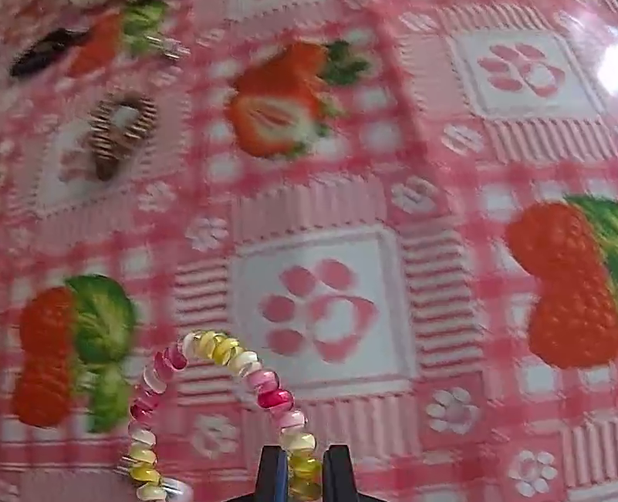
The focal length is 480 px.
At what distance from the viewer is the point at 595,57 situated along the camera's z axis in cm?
23.1

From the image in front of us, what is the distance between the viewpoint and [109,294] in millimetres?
223

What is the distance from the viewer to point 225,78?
268 millimetres

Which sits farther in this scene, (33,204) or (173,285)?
(33,204)

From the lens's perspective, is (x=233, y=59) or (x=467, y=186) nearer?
(x=467, y=186)

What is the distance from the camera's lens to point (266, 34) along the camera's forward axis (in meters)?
0.278

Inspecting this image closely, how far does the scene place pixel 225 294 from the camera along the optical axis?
0.209m

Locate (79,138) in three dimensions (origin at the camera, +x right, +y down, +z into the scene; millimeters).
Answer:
(-146, -78, 277)

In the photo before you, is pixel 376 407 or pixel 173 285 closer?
pixel 376 407

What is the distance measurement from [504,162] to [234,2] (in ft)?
0.709

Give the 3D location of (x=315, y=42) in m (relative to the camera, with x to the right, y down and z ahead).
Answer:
(0.004, -0.126, 0.266)

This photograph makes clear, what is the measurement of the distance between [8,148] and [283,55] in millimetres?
207

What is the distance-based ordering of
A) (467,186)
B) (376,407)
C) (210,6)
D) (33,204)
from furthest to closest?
(210,6) → (33,204) → (467,186) → (376,407)

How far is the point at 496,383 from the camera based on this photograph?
0.558 feet

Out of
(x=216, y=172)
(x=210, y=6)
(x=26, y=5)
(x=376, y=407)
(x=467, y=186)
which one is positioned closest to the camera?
(x=376, y=407)

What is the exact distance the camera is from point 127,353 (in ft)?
0.679

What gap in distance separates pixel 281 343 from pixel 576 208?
0.148 m

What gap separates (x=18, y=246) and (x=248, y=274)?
0.513 feet

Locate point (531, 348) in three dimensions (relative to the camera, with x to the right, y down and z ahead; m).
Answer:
(0.090, 0.036, 0.173)

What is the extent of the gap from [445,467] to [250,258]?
0.122 m

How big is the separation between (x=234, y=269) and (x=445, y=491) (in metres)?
0.131

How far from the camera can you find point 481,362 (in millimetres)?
175

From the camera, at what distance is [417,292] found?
193 mm
